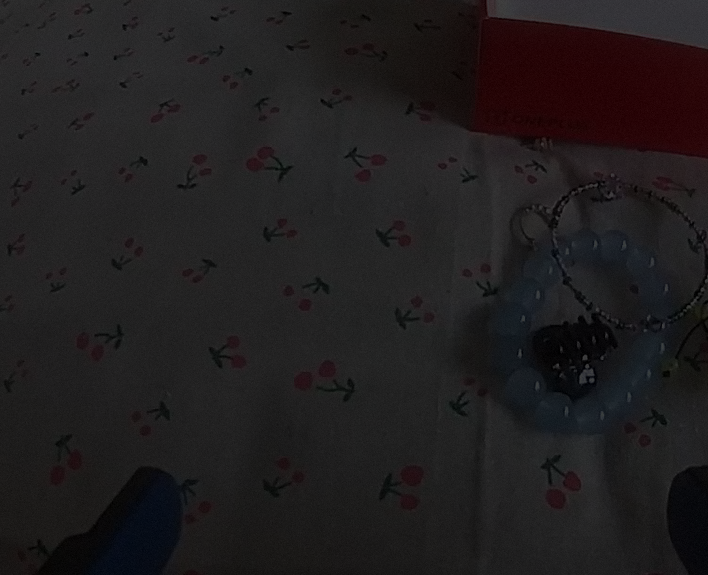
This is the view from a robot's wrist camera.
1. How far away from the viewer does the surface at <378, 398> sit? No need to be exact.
~17 cm
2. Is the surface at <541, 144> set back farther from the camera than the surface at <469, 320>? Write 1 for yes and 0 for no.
1
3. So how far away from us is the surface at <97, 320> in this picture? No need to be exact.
~19 cm
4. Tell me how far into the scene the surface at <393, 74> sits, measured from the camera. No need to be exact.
~24 cm
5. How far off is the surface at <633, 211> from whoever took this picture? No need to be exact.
~20 cm
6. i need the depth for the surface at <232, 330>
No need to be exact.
~19 cm
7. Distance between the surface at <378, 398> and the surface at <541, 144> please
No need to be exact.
~12 cm
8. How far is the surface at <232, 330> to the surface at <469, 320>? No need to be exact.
~8 cm
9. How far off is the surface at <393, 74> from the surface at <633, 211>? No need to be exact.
~12 cm
